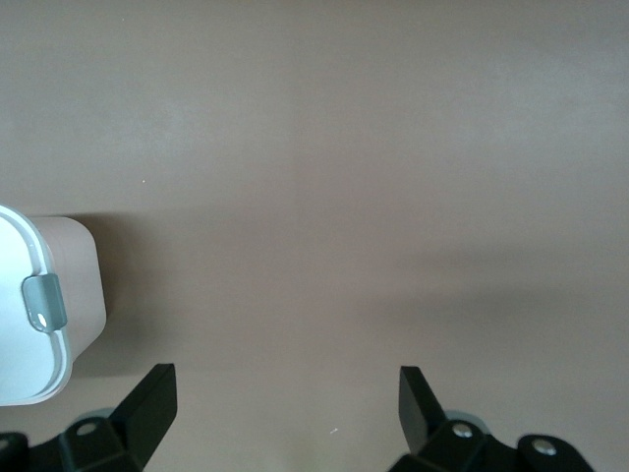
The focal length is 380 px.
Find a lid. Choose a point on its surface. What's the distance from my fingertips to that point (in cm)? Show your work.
Where the fingertips would meet: pixel (291, 376), depth ≈ 16.4 cm
Lid: pixel (35, 364), depth ≈ 42.5 cm
Forward = object depth − fingertip depth = 42.5 − 16.4 = 26.1 cm
Right of the fingertips ≈ -30.6 cm
Down from the fingertips ≈ 8.3 cm
Straight-line distance = √(forward² + right² + down²) = √(26.1² + (-30.6)² + 8.3²) = 41.1 cm
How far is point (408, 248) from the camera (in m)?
0.567
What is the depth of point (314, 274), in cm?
57.4
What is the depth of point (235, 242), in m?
0.567
